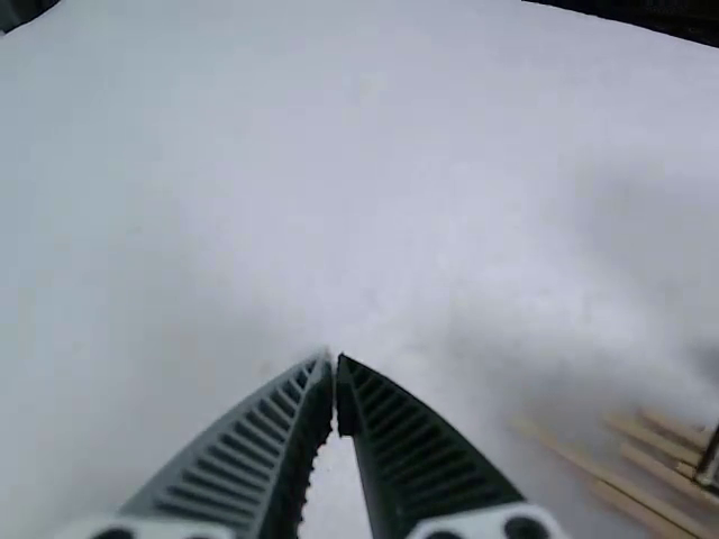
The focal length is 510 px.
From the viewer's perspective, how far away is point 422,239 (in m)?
0.276

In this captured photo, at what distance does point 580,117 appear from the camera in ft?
1.076

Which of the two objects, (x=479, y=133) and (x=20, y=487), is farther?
(x=479, y=133)

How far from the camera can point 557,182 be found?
29.6 cm

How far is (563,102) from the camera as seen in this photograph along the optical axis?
336mm

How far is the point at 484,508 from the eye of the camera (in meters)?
0.081

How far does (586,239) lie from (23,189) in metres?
0.329

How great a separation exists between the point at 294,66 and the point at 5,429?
282 mm

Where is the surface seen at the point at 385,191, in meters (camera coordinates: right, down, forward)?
(0.015, -0.046, 0.296)

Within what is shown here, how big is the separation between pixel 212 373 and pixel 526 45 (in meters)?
0.316

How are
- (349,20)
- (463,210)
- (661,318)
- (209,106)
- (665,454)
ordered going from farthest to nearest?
(349,20)
(209,106)
(463,210)
(661,318)
(665,454)

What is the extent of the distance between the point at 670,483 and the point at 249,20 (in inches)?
15.88

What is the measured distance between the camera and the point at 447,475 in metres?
0.088

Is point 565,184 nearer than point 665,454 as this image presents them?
No

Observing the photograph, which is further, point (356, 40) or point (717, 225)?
point (356, 40)

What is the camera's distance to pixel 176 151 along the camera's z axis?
32.2 centimetres

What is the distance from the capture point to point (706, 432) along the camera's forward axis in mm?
214

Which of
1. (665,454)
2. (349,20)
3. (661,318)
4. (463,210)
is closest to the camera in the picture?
(665,454)

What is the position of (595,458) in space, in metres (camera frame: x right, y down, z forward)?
(0.098, 0.078, 0.211)

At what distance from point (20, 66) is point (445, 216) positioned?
0.337 meters

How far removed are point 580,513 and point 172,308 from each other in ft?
0.672

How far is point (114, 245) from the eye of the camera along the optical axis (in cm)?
28.1

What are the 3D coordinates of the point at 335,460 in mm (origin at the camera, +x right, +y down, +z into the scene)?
(-10, 80, 213)
